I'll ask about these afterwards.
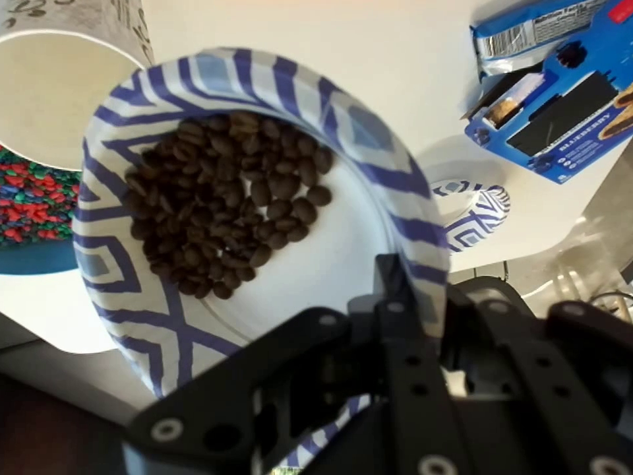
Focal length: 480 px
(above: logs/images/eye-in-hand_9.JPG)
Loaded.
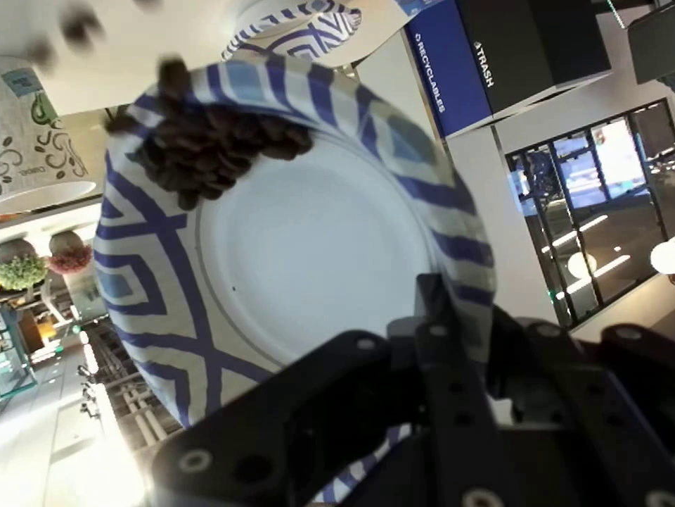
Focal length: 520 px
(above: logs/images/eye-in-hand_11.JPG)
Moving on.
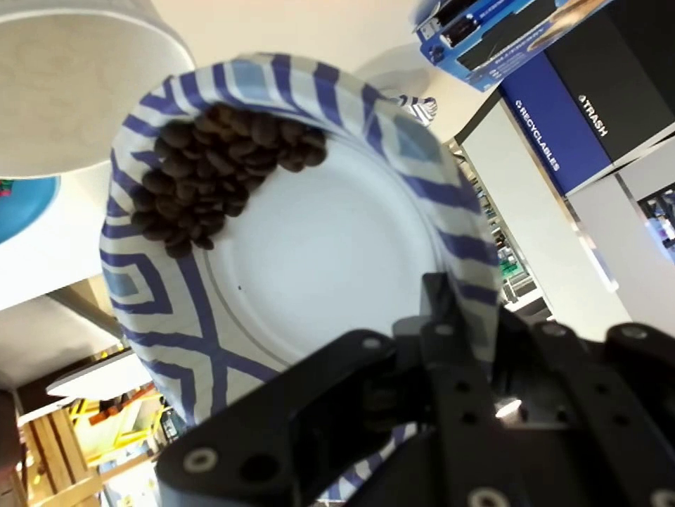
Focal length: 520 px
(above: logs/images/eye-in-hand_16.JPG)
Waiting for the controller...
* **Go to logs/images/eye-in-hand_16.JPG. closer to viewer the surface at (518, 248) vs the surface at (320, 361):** The surface at (320, 361)
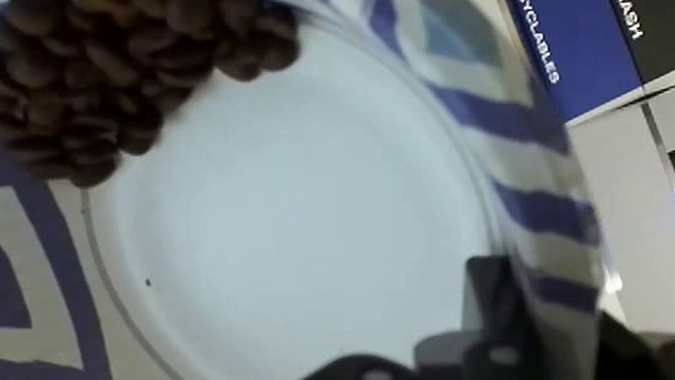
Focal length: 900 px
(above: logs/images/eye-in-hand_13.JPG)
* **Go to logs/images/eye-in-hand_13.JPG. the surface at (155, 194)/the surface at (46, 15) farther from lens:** The surface at (155, 194)
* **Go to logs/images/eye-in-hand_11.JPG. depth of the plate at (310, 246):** 20.3 centimetres
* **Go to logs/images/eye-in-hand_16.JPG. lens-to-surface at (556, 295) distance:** 294.5 centimetres
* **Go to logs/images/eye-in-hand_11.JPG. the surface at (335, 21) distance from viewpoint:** 53.5 centimetres
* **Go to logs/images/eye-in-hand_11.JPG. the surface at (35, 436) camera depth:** 508.1 centimetres
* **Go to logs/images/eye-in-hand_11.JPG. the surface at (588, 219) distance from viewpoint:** 414.3 centimetres
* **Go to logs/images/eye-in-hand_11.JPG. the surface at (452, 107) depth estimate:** 253.7 centimetres
